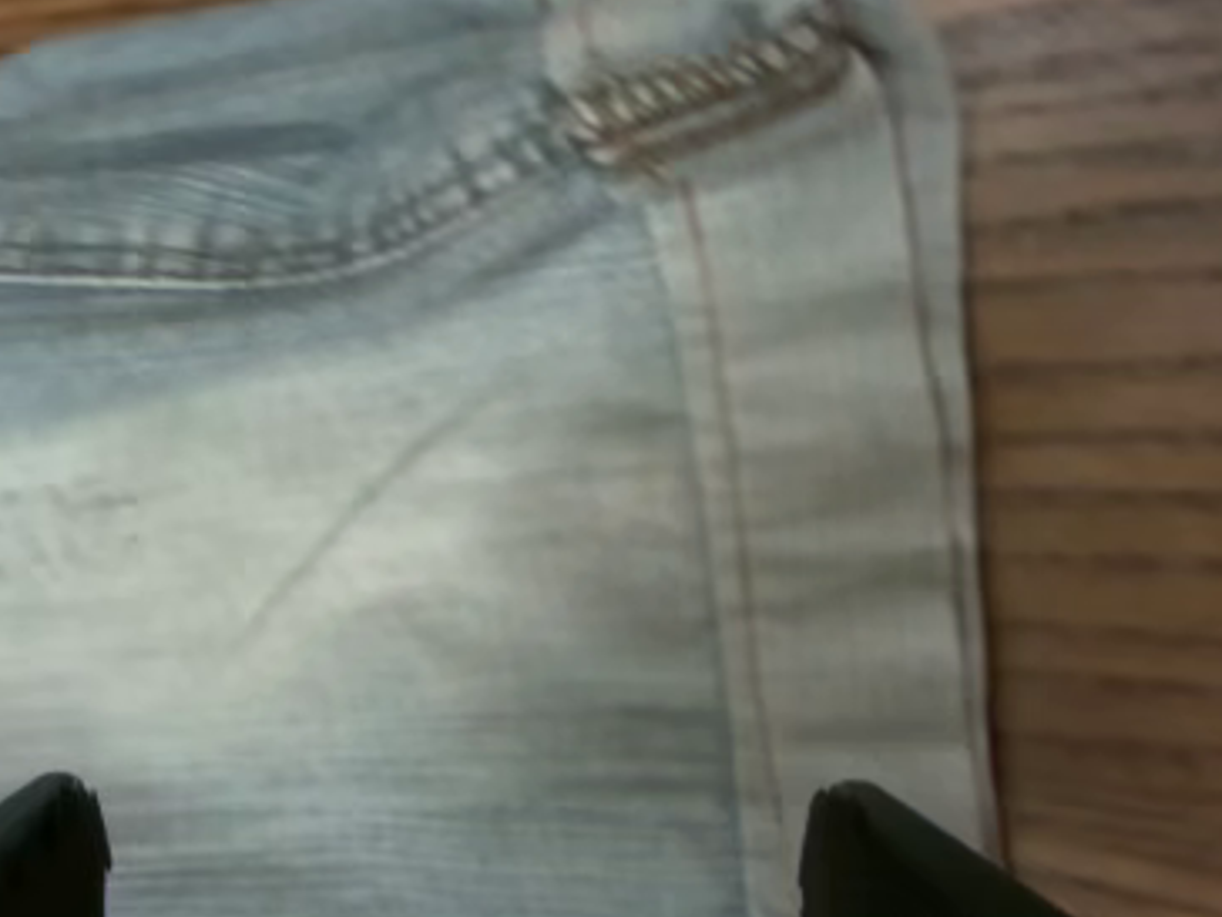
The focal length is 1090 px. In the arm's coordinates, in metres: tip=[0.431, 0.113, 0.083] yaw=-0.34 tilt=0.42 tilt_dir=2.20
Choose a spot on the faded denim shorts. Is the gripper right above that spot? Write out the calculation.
Faded denim shorts: pixel (246, 411)
Where the gripper would land: (642, 554)
Error right in the image ≈ -0.073 m
Error up in the image ≈ 0.019 m
Image right, in the arm's axes = (cos(yaw), sin(yaw)) = (cos(-0.34), sin(-0.34)) = (0.943, -0.333)
Image up, in the arm's axes = (-sin(yaw), cos(yaw)) = (0.333, 0.943)
Move = error right × image right + error up × image up = -0.073 × (0.943, -0.333) + 0.019 × (0.333, 0.943) = (-0.063, 0.042) m
Target = tip + move = (0.431, 0.113) + (-0.063, 0.042) = (0.368, 0.155) m
Distance to move = √((-0.063)² + 0.042²) = 0.076 m
Lined up (within 0.02 m)? 0.076 ≥ 0.02, so no
